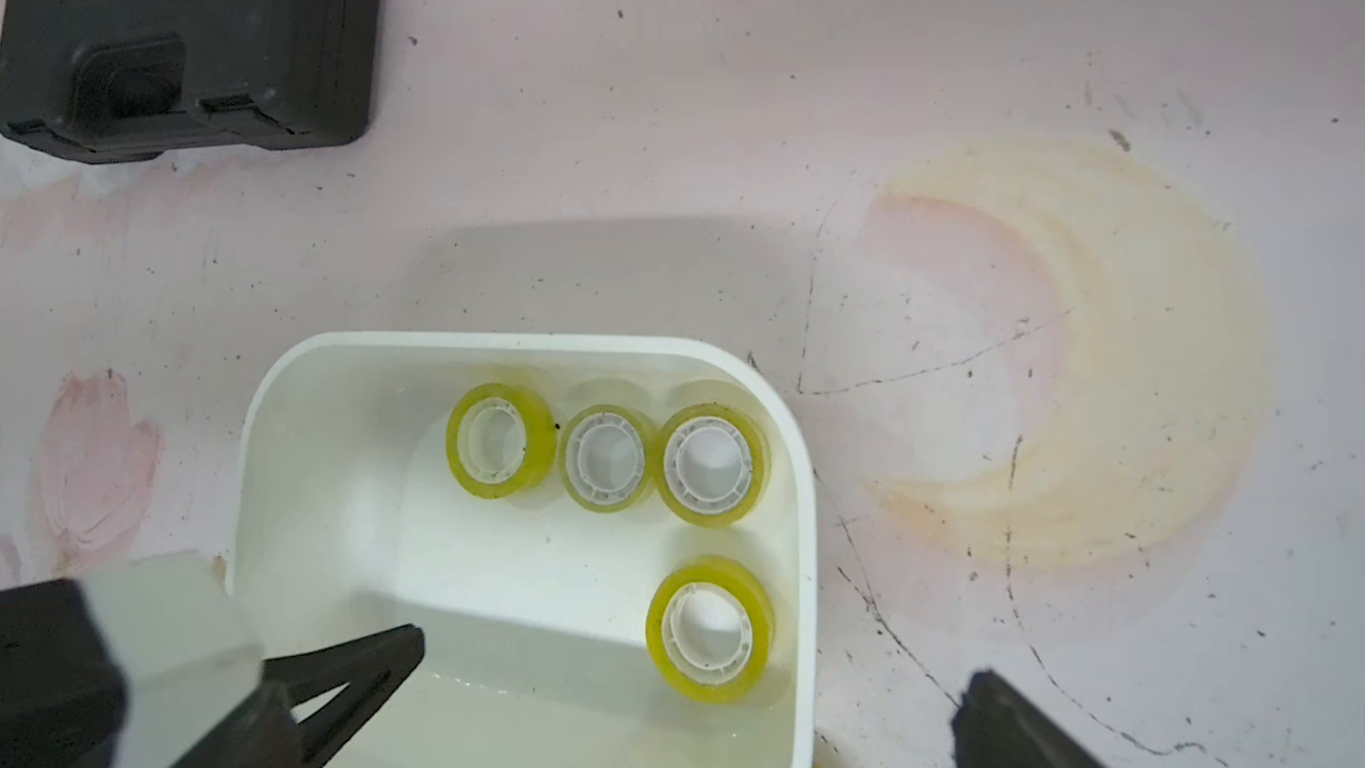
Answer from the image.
Width across the lowest tape roll @ column 707, row 632, please. Tell me briefly.
Answer:
Around 4.9 cm, I'd say.
From the camera, how far is the lowest tape roll @ column 707, row 632? Tell me briefly.
Answer:
Its depth is about 28.9 cm.
